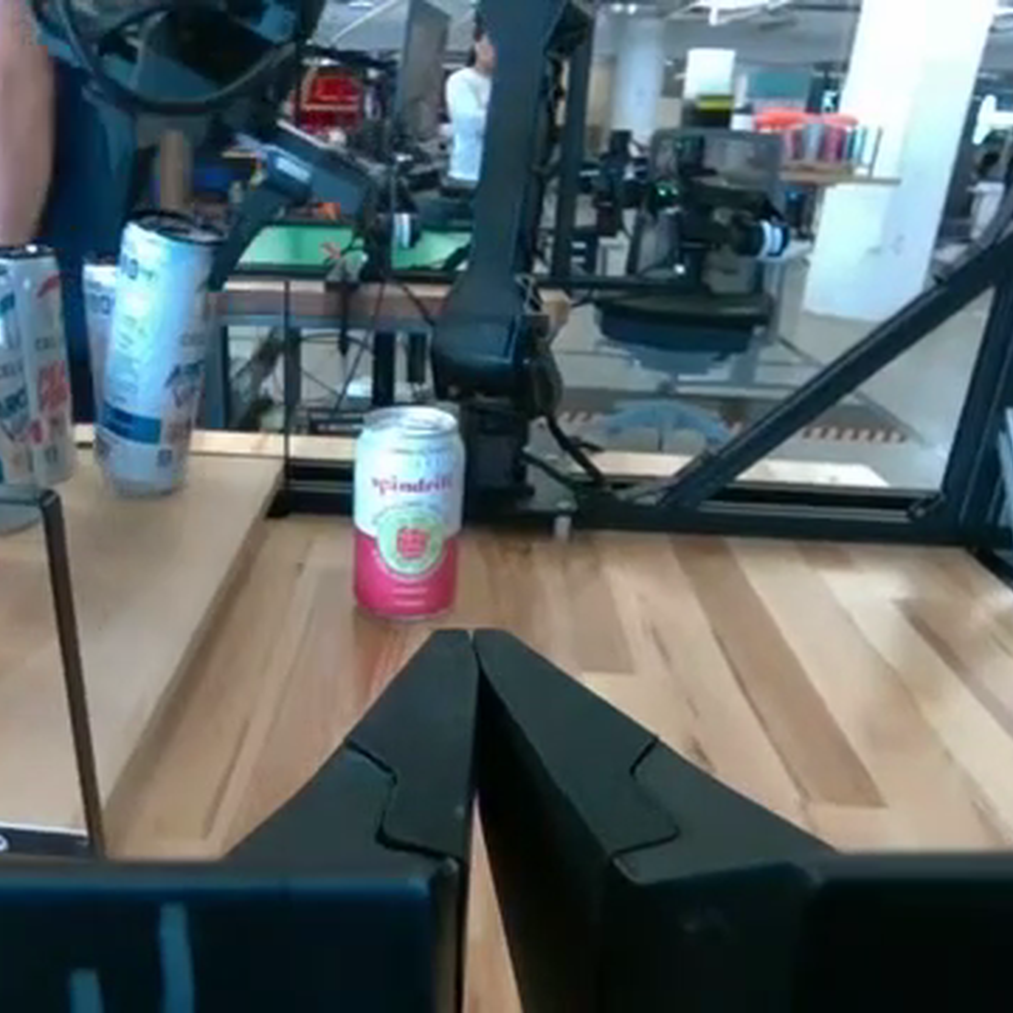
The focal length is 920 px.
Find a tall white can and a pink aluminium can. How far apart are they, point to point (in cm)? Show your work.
Tall white can: at (32, 265), depth: about 55.3 cm
Pink aluminium can: at (406, 454), depth: about 52.1 cm
Difference across the image: about 25.6 cm
Depth difference = 55.3 - 52.1 = 3.2 cm
Distance = sqrt(difference across the image^2 + depth difference^2) = sqrt(25.6^2 + 3.2^2) = 25.8 cm
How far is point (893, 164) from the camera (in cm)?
385.8
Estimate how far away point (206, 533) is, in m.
0.578
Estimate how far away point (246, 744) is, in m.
0.452
